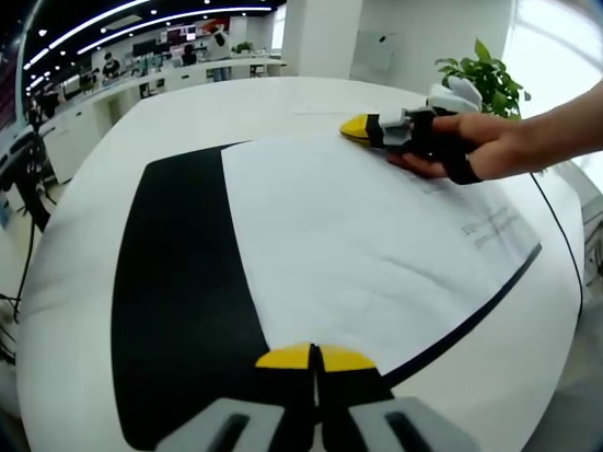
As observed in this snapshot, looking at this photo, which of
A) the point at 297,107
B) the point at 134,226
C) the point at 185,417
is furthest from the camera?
the point at 297,107

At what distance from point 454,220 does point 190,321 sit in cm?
25.2

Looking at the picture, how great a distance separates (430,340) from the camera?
117mm

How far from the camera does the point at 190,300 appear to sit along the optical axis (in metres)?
0.135

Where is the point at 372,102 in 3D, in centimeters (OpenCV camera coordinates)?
(20.9, -37.8, 60.4)

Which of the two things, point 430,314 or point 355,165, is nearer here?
point 430,314

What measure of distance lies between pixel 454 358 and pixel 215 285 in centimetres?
17.2

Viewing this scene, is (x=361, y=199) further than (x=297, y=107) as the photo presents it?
No

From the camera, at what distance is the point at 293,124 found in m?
0.374

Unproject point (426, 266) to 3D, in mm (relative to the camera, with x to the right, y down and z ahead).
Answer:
(97, 31, 159)

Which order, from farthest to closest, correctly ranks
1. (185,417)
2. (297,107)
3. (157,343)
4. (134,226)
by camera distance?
(297,107)
(134,226)
(157,343)
(185,417)

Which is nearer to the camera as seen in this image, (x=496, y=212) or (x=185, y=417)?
(x=185, y=417)

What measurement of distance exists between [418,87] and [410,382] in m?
3.093

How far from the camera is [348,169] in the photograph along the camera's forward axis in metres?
0.257

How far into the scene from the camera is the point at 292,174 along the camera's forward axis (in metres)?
0.243

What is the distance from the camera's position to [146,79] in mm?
1597

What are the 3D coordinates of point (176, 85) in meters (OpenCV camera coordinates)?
(-1.165, -1.305, 1.614)

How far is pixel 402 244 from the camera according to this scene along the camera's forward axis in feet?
0.575

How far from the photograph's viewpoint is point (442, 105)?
208 mm

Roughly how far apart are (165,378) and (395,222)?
212 millimetres

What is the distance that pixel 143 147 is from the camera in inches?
12.18

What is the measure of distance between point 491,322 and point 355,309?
0.124m

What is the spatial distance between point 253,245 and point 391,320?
0.363 feet
